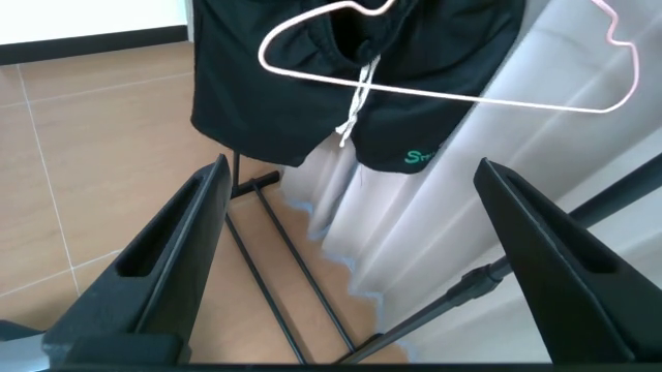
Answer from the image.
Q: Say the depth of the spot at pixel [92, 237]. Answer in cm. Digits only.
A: 111.1
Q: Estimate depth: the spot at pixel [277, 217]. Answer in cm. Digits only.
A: 133.7
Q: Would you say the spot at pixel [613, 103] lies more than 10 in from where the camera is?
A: yes
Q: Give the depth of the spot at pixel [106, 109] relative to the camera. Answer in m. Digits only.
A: 1.418
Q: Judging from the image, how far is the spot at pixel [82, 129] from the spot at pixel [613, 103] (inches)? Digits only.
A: 64.8
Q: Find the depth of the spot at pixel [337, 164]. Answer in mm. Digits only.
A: 1018
